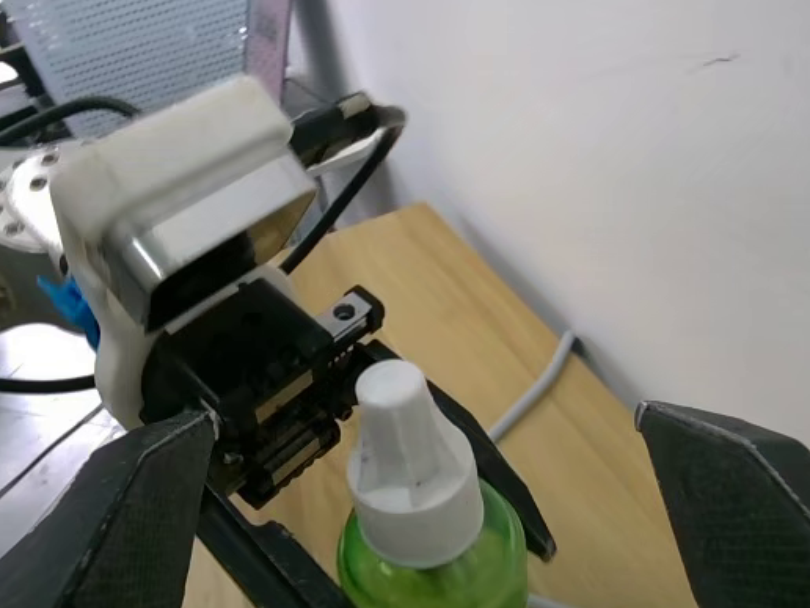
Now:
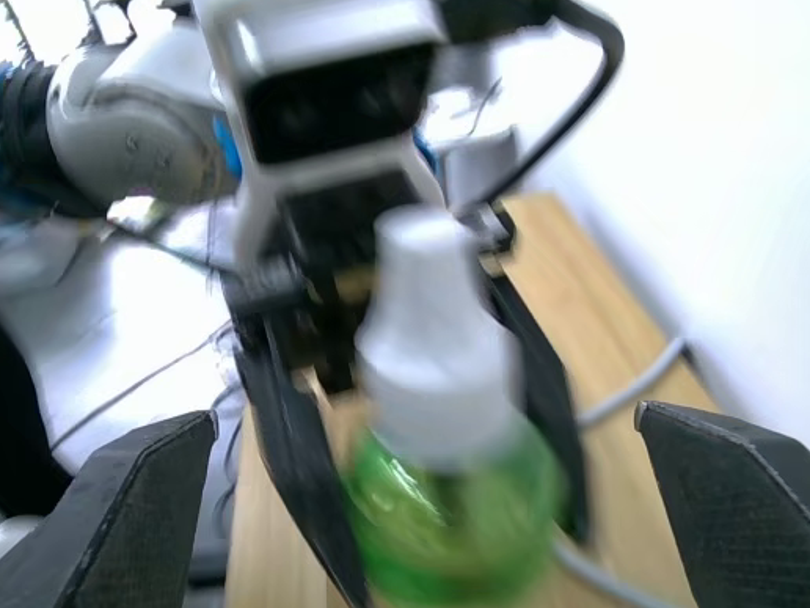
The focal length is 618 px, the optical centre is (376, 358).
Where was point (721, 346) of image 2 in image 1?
[608, 336]
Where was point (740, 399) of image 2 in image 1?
[636, 389]
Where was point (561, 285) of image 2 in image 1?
[448, 297]
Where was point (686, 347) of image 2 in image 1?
[577, 341]
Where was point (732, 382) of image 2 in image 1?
[624, 370]
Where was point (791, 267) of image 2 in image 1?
[658, 256]
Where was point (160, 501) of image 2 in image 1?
on the gripper
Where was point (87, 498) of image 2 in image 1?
on the gripper
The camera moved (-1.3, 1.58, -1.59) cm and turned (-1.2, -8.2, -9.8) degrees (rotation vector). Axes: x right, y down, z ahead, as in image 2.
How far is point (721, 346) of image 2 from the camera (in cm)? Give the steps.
In image 1: (608, 336)
Lens distortion: small
With the camera's turn undone = (608, 336) rotated by (1.2, 8.2, 9.8) degrees = (717, 372)
Disparity in y = 372 - 346 = 26 px
Pixels from centre = 372 - 358 = 14 px
Depth = (focal length · move down - pixels from centre · move ahead) / disparity = (618 · 1.58 - 14 · (-1.59)) / 26 = (976.44 - (-22.26)) / 26 = 998.7 / 26 = 38.4 cm
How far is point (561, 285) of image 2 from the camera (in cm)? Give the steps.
In image 1: (448, 297)
Lens distortion: small
With the camera's turn undone = (448, 297) rotated by (1.2, 8.2, 9.8) degrees = (551, 303)
Disparity in y = 303 - 285 = 18 px
Pixels from centre = 303 - 358 = -55 px
Depth = (focal length · move down - pixels from centre · move ahead) / disparity = (618 · 1.58 - (-55) · (-1.59)) / 18 = (976.44 - 87.45) / 18 = 888.99 / 18 = 49.4 cm
